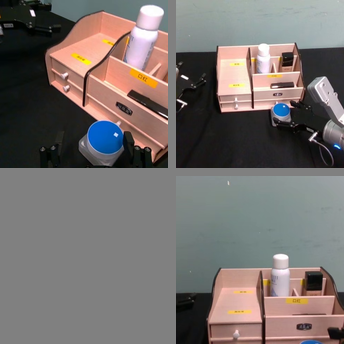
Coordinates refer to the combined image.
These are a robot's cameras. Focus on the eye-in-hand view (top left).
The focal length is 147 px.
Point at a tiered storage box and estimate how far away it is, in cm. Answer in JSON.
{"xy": [81, 48], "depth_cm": 33.2}
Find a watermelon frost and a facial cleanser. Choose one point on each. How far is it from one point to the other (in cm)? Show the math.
Watermelon frost: pixel (105, 137), depth ≈ 21.3 cm
Facial cleanser: pixel (143, 37), depth ≈ 22.7 cm
Difference across the image ≈ 16.4 cm
Depth difference = 22.7 − 21.3 = 1.4 cm
Total distance = √(difference across the image² + depth difference²) = √(16.4² + 1.4²) = 16.5 cm
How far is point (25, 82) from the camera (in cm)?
36.0
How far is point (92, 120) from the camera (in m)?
0.29
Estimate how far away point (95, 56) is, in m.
0.31
